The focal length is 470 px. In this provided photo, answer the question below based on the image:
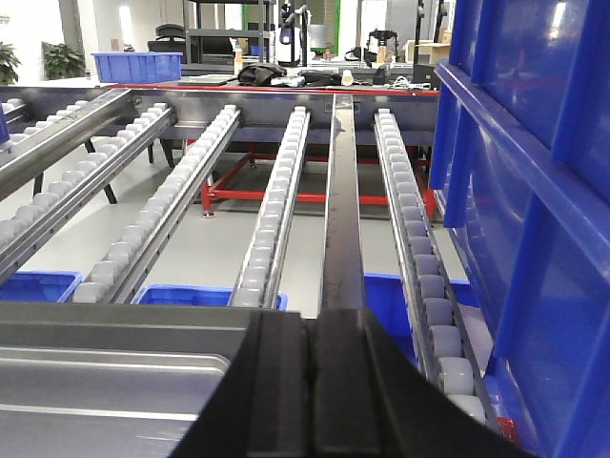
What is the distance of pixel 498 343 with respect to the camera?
333mm

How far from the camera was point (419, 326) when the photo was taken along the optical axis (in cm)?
44.3

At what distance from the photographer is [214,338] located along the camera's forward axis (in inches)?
13.39

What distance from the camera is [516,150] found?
30.5 cm

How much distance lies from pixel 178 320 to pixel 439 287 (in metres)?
0.265

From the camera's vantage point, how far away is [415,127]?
3.602 ft

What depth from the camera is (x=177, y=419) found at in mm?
304

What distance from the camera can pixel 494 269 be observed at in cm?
38.3

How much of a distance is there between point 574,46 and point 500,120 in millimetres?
88

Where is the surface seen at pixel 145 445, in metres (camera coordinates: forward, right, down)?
(0.299, -0.100, 0.148)

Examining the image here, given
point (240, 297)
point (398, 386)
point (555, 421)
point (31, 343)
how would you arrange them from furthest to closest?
point (240, 297) → point (31, 343) → point (555, 421) → point (398, 386)

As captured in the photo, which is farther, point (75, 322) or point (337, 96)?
point (337, 96)

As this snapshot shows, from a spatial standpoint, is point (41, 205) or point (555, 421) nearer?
point (555, 421)

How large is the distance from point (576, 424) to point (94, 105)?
98.0 centimetres

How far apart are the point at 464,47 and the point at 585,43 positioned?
27.9 cm

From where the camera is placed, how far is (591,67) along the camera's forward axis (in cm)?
24.6

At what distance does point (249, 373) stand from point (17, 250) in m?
0.526

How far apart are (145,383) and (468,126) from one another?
37.0 centimetres

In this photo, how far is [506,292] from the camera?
1.119ft

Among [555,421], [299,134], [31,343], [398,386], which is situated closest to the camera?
[398,386]

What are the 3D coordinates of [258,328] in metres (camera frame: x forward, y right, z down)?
(0.104, -0.010, 0.026)

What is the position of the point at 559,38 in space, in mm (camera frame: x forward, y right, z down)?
(292, 158, -107)

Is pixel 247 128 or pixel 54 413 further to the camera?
pixel 247 128
